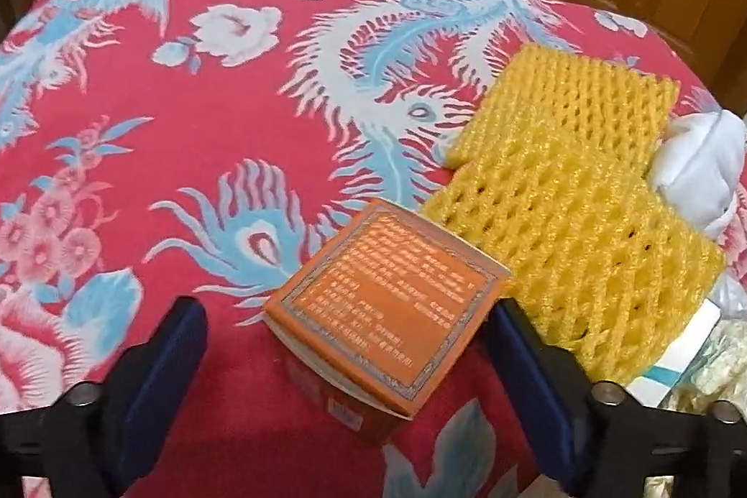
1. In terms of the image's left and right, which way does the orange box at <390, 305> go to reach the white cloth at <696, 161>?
right
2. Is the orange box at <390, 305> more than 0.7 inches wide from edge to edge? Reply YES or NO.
YES
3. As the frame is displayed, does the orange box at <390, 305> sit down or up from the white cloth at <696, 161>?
down
